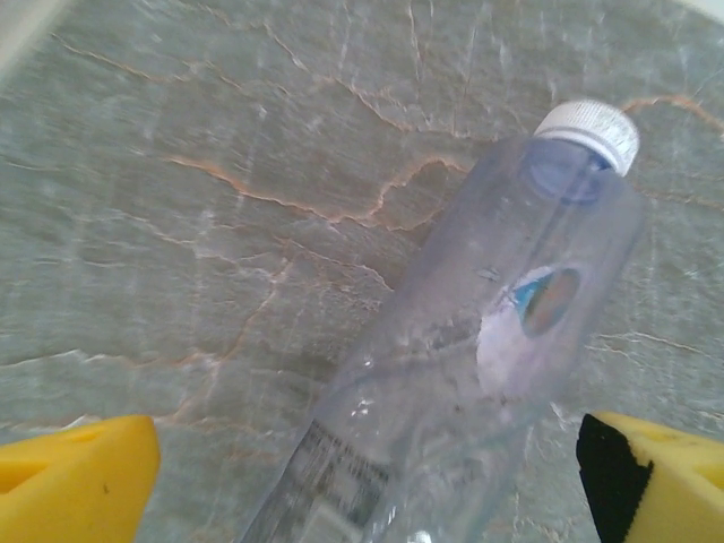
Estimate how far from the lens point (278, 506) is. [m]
0.102
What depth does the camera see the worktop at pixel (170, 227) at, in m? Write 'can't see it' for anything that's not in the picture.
0.161
